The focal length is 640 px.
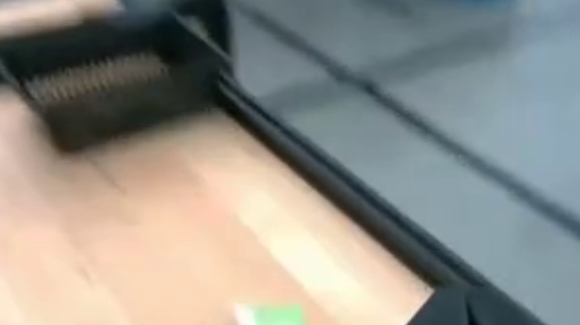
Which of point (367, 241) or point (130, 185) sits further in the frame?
point (130, 185)

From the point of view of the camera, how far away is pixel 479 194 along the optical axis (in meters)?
1.862

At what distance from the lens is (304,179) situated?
0.496 m

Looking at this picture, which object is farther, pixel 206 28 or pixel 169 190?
pixel 206 28

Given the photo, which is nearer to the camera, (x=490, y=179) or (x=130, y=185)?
(x=130, y=185)

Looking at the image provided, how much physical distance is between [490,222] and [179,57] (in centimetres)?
136.0

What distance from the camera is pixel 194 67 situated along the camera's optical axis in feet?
1.751

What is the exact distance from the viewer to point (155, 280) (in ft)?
1.350

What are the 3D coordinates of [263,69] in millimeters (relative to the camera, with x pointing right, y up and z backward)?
(-89, 350, -2490)

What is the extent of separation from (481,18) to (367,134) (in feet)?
3.887

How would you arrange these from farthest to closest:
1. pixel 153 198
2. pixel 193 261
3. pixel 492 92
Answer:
pixel 492 92, pixel 153 198, pixel 193 261

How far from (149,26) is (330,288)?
326 millimetres

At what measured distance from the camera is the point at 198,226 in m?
0.453

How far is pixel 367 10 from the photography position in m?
2.961

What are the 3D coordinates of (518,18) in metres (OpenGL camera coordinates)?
(1.093, 0.693, -2.957)

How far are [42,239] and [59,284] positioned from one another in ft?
0.153

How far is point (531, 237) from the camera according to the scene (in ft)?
5.586

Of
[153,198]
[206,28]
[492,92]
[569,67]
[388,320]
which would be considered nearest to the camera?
[388,320]

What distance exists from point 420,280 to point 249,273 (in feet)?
0.362

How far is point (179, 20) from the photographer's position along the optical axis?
60.9cm

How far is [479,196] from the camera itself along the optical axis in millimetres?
1853

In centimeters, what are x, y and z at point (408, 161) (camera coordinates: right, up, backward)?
(38.1, 0.3, -200.7)

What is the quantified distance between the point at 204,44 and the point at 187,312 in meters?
0.261
